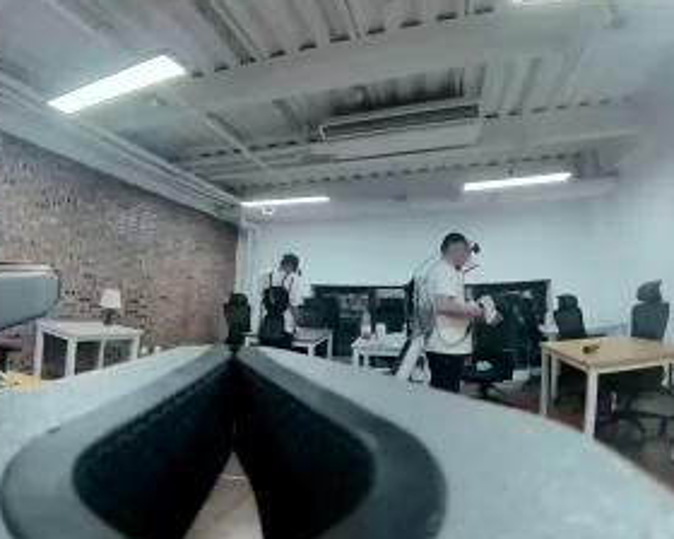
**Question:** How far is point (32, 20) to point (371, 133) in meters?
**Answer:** 2.9 m

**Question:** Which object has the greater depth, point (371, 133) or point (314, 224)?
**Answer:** point (314, 224)

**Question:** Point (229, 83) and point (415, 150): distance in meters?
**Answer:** 2.0 m

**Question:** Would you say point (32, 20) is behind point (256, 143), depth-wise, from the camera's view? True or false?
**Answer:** false

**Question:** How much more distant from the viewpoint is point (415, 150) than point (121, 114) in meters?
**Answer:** 1.0 m

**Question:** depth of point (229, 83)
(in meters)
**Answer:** 2.4 m

